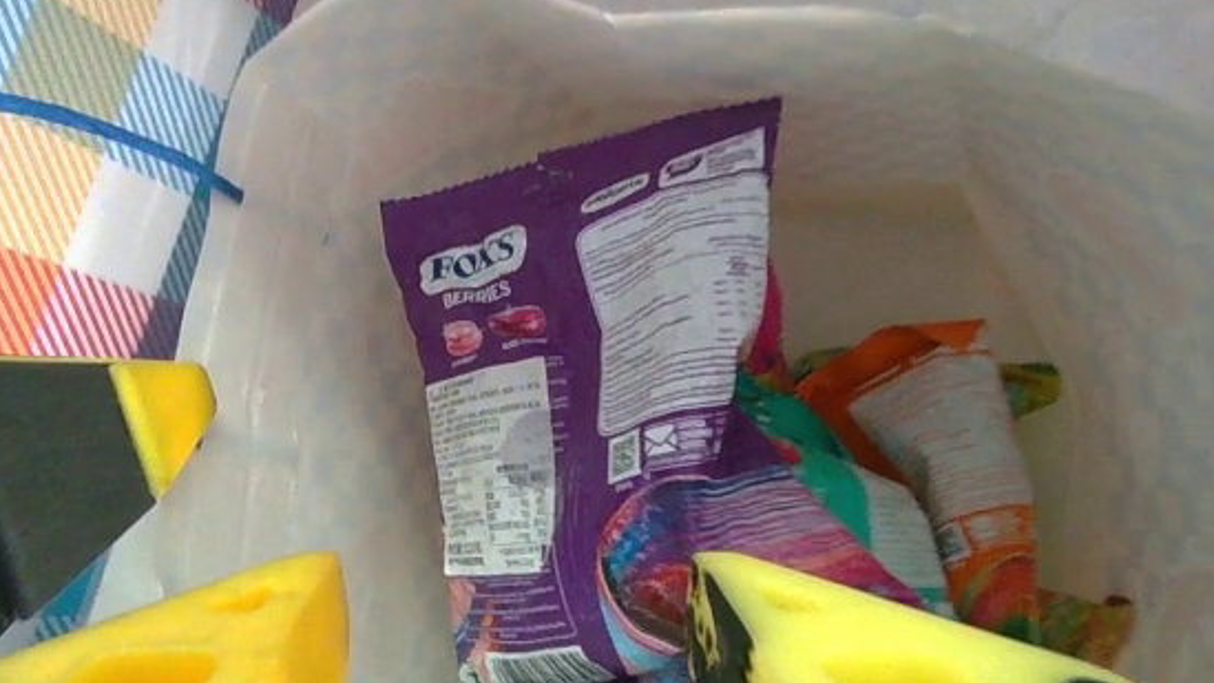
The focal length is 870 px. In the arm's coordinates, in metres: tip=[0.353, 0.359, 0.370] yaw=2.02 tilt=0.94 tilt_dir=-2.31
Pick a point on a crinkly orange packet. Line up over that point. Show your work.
Crinkly orange packet: pixel (916, 401)
Where the gripper would land: (877, 612)
Gap right in the picture: about 0.034 m
Gap up in the picture: about 0.072 m
Picture right, in the arm's axes = (cos(yaw), sin(yaw)) = (cos(2.02), sin(2.02)) = (-0.434, 0.901)
Picture up, in the arm's axes = (-sin(yaw), cos(yaw)) = (-0.901, -0.434)
Move = gap right * picture right + gap up * picture up = 0.034 * (-0.434, 0.901) + 0.072 * (-0.901, -0.434) = (-0.080, -0.001) m
Goal = tip + move = (0.353, 0.359) + (-0.080, -0.001) = (0.273, 0.358) m
Length of the move = sqrt((-0.080)^2 + (-0.001)^2) = 0.080 m
Lined up before the move (within 0.02 m)? 0.080 >= 0.02, so no
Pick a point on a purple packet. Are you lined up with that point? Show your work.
Purple packet: pixel (582, 288)
Where the gripper would land: (877, 612)
Gap right in the picture: about -0.041 m
Gap up in the picture: about 0.085 m
Picture right, in the arm's axes = (cos(yaw), sin(yaw)) = (cos(2.02), sin(2.02)) = (-0.434, 0.901)
Picture up, in the arm's axes = (-sin(yaw), cos(yaw)) = (-0.901, -0.434)
Move = gap right * picture right + gap up * picture up = -0.041 * (-0.434, 0.901) + 0.085 * (-0.901, -0.434) = (-0.059, -0.074) m
Goal = tip + move = (0.353, 0.359) + (-0.059, -0.074) = (0.294, 0.285) m
Length of the move = sqrt((-0.059)^2 + (-0.074)^2) = 0.095 m
Lined up (within 0.02 m)? 0.095 >= 0.02, so no
